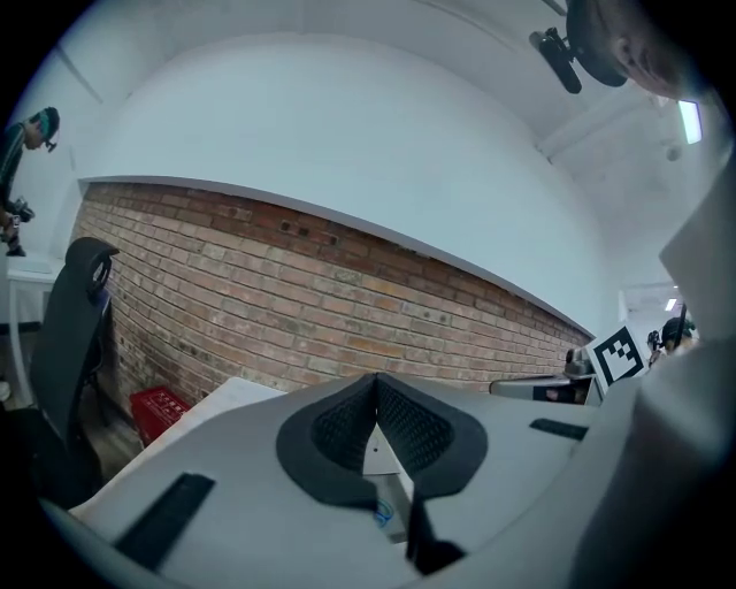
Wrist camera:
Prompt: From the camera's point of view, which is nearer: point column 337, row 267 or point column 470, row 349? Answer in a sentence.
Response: The closer one is point column 337, row 267.

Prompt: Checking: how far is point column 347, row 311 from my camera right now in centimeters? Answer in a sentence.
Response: That's 63.4 cm.

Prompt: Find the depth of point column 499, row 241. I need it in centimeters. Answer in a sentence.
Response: I'd say 63.1 cm.

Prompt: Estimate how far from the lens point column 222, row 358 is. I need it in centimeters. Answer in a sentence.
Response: It's roughly 52.3 cm from the lens.

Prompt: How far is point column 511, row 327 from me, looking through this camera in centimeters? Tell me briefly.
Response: Approximately 81.4 cm.

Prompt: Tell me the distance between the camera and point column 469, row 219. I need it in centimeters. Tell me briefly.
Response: Looks like 59.8 cm.

